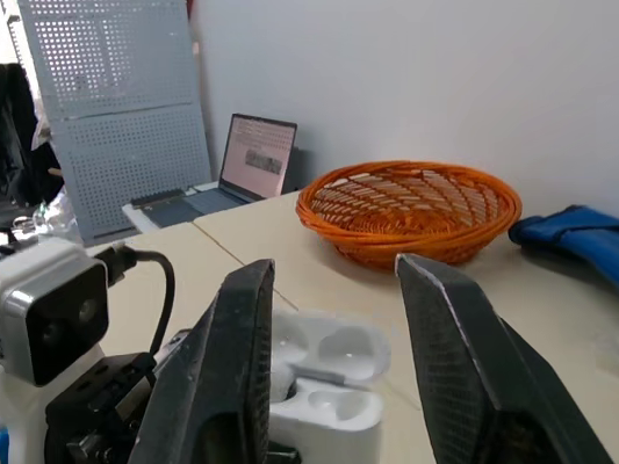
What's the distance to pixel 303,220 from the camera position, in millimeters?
582

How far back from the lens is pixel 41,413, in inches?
6.9

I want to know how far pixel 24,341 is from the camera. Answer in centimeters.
15.9

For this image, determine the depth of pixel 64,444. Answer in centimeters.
17.3

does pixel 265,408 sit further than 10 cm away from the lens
no

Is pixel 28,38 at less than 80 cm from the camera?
no

